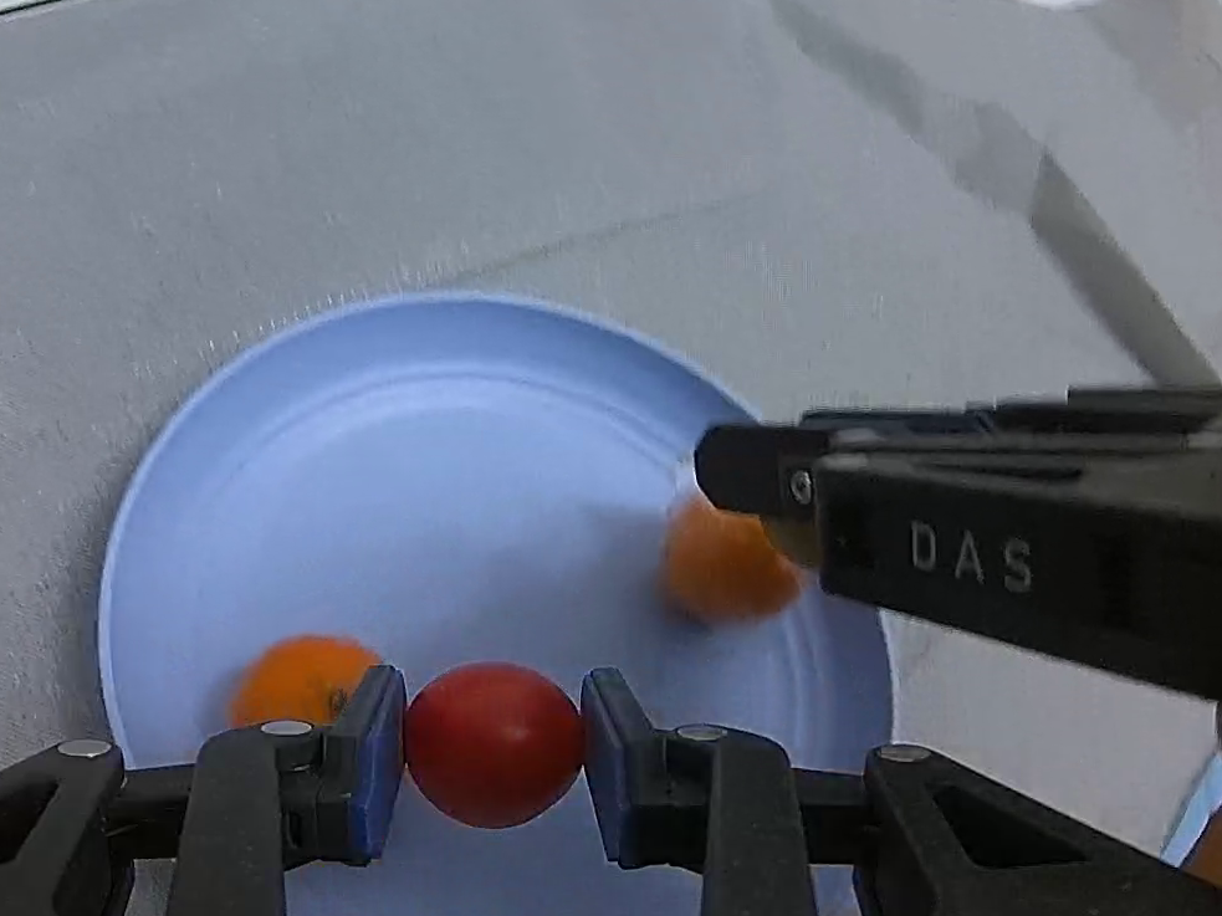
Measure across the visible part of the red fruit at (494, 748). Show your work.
Physical size ≈ 2.7 cm
Edges: (494, 664), (494, 828)
Size in pixels = 828 - 664 = 164 px
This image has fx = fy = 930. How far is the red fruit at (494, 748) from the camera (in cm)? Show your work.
Distance from the camera = focal length · physical size / size in pixels = 930 · 2.7 / 164 = 15.3 cm
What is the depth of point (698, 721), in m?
0.23
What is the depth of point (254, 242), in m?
0.29
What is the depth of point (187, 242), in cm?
28.2
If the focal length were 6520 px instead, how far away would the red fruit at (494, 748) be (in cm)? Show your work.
Distance from the camera = focal length · physical size / size in pixels = 6520 · 2.7 / 164 = 107.3 cm
